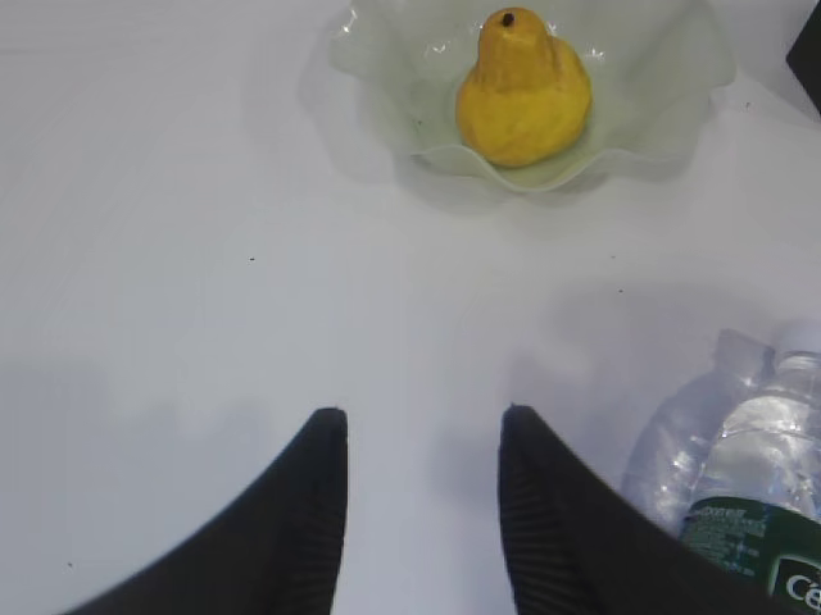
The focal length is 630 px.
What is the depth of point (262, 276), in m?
0.339
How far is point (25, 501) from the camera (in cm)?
28.0
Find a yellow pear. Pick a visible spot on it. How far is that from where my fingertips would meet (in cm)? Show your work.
Where the fingertips would meet: pixel (423, 452), depth ≈ 12.0 cm
Yellow pear: pixel (522, 101), depth ≈ 32.8 cm
Ahead = object depth − fingertip depth = 32.8 − 12.0 = 20.8 cm
Right of the fingertips ≈ 5.6 cm
Down from the fingertips ≈ -12.8 cm
Straight-line distance = √(ahead² + right² + down²) = √(20.8² + 5.6² + (-12.8)²) = 25.1 cm
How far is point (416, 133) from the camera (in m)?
0.380
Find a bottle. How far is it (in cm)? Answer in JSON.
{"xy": [753, 519], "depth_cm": 22.0}
